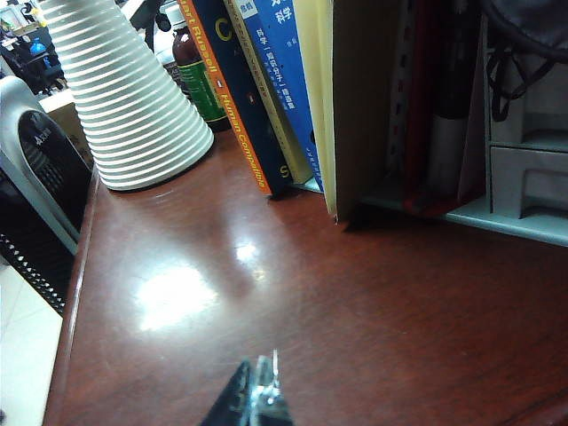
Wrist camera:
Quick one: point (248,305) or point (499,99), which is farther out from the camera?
Point (248,305).
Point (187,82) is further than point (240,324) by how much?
282 mm.
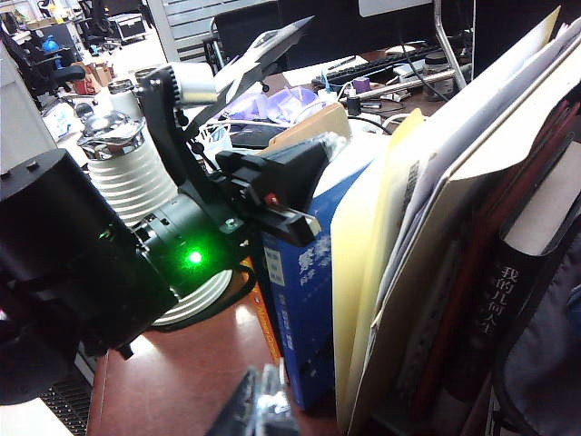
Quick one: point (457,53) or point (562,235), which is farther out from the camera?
Point (457,53).
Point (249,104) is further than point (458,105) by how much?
822 mm.
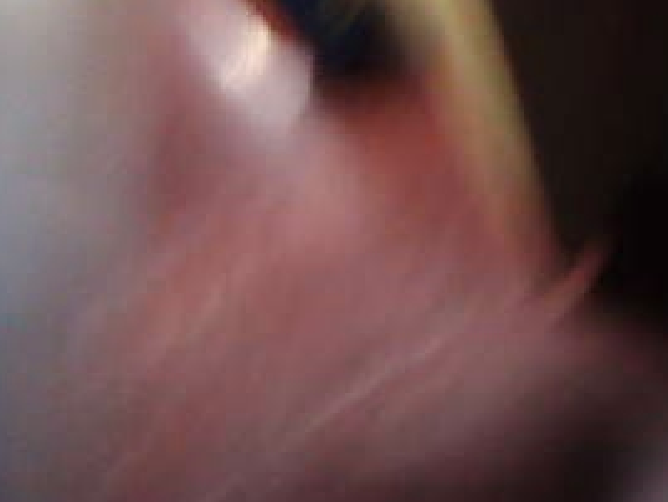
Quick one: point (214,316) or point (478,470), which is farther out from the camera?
Point (214,316).
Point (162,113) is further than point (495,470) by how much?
96 mm.
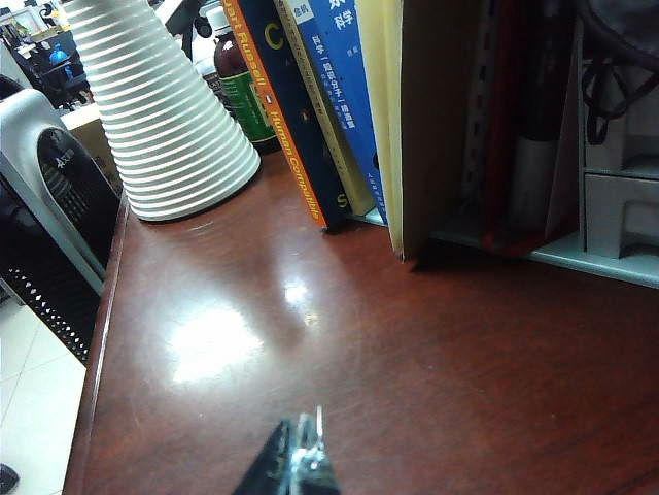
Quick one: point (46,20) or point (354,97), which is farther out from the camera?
Point (46,20).
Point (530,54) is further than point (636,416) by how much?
41 mm.
